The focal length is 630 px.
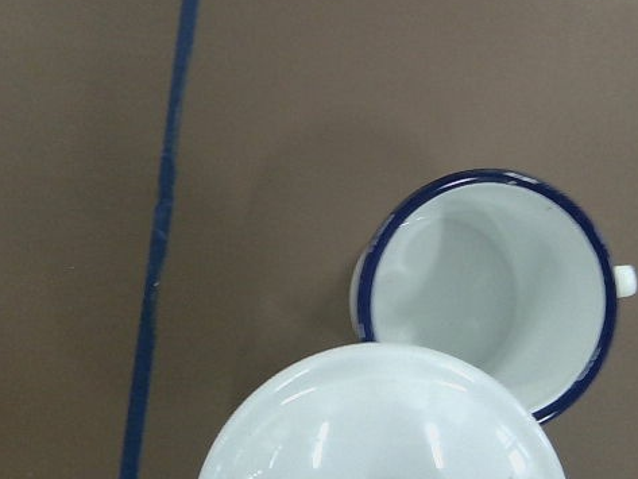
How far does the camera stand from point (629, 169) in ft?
1.206

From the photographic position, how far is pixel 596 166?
36.6 centimetres

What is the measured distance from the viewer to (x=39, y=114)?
0.353m

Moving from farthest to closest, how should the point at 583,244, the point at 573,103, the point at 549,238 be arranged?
the point at 573,103 > the point at 549,238 > the point at 583,244

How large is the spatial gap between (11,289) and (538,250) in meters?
0.277

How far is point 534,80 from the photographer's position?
0.369m

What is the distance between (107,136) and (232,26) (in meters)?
0.094

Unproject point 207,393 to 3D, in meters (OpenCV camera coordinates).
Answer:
(-0.061, 0.084, 0.345)

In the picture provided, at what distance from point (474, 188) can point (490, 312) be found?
11.1 cm

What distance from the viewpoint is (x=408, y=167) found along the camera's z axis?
14.20 inches

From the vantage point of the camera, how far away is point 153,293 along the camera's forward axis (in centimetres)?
34.8

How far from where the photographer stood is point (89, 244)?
1.144 ft

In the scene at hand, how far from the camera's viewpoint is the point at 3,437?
33.9 centimetres

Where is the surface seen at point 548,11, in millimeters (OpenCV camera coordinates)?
(138, -137, 373)

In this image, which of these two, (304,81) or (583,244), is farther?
(304,81)

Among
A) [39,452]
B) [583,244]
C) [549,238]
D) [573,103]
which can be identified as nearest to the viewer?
[583,244]

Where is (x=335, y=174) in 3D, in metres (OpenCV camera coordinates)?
(0.009, -0.037, 0.358)

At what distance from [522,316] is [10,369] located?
0.277 m

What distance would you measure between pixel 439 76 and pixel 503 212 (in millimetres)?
107

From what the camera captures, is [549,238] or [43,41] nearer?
[549,238]

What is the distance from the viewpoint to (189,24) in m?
0.361

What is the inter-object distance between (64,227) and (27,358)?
7.3cm

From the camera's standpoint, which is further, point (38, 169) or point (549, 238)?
point (38, 169)
